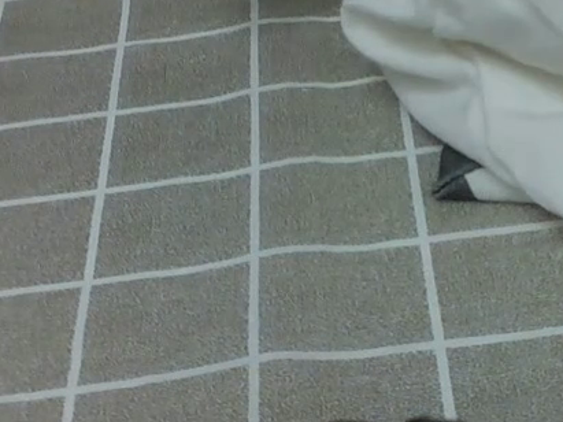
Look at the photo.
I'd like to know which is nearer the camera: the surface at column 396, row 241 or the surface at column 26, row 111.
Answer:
the surface at column 396, row 241
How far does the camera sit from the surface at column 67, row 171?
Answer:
approximately 37.4 cm
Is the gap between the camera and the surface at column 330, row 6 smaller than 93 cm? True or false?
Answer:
true
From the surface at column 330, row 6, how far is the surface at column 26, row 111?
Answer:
approximately 10.7 cm
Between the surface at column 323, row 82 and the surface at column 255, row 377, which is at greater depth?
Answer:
the surface at column 323, row 82
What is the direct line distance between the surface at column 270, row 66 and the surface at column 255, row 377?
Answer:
approximately 12.9 cm
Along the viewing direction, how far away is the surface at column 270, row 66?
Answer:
approximately 39.8 cm
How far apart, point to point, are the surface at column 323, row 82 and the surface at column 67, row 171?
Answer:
approximately 8.3 cm
